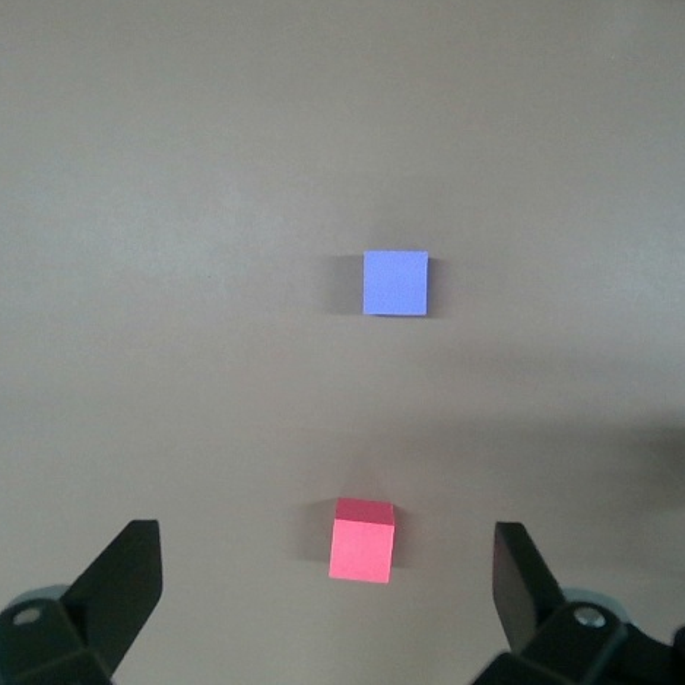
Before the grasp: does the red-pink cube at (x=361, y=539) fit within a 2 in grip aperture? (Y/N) N
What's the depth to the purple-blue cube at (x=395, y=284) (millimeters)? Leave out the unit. 539
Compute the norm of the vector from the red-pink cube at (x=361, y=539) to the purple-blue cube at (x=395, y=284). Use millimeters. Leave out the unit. 254
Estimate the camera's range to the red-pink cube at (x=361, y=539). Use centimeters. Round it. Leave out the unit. 56
